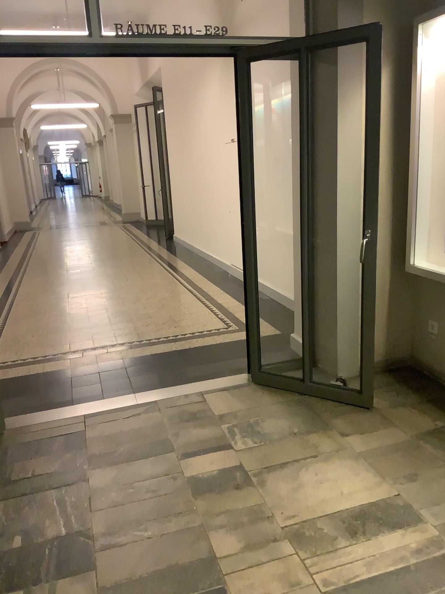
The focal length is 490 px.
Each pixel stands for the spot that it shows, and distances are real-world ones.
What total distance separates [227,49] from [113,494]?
251cm

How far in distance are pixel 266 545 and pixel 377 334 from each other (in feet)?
4.68

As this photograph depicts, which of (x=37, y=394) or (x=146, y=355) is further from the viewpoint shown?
(x=146, y=355)

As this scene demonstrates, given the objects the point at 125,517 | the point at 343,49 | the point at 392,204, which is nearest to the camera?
the point at 125,517

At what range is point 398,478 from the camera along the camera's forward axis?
232 cm

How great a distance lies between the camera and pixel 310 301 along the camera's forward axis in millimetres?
3320

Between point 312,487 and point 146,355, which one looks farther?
point 146,355

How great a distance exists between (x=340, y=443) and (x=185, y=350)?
5.78 feet

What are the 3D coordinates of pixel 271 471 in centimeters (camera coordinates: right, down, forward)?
(24, 89, 243)

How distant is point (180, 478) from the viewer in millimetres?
2402

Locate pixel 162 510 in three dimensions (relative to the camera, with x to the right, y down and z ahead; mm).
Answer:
(-263, 975, 2189)

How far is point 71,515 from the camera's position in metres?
2.19

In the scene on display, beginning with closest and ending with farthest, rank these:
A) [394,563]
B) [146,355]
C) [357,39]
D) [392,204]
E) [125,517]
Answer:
[394,563] → [125,517] → [357,39] → [392,204] → [146,355]

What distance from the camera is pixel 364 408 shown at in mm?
2967

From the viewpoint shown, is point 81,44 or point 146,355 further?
point 146,355

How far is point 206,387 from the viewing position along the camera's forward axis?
338cm

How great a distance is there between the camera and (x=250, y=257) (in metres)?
3.19

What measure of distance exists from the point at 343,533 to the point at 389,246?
197 cm

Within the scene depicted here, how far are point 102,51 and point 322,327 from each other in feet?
7.17

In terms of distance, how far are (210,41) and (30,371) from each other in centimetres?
268

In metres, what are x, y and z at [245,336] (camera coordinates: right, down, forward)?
(0.16, 0.31, 3.32)

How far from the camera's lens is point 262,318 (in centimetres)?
368

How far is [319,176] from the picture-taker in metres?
3.08
